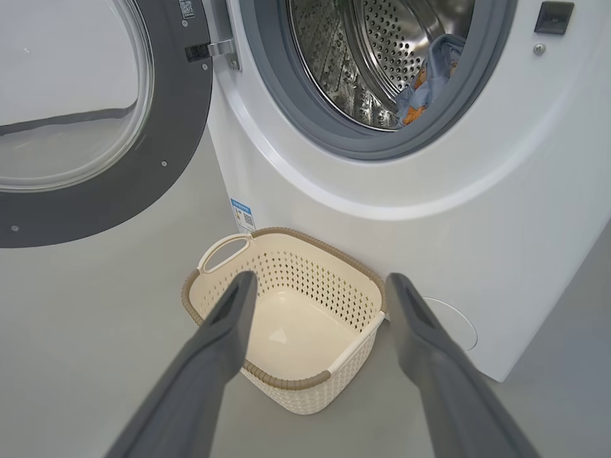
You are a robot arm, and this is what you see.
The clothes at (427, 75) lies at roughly 42 cm from the camera.
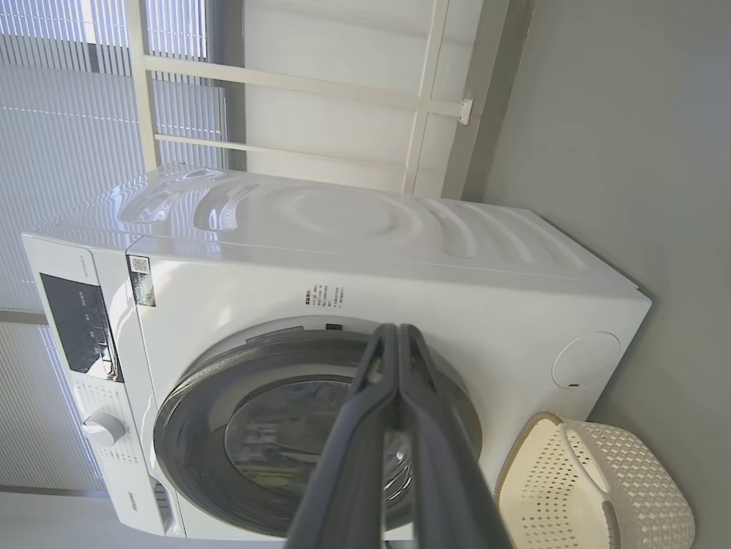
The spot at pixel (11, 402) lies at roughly 139 cm from the camera.
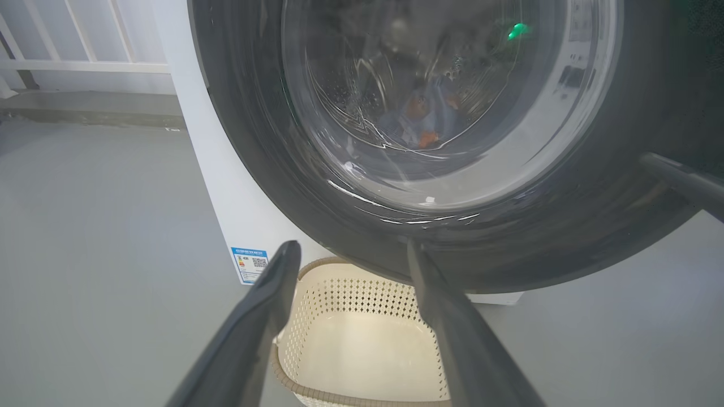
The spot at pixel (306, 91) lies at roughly 33 cm from the camera.
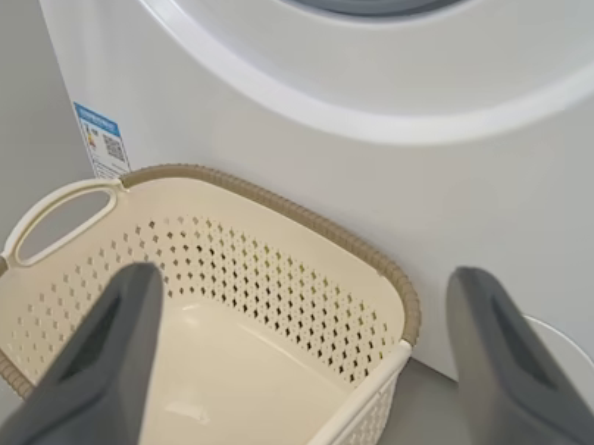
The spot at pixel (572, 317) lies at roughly 44 cm from the camera.
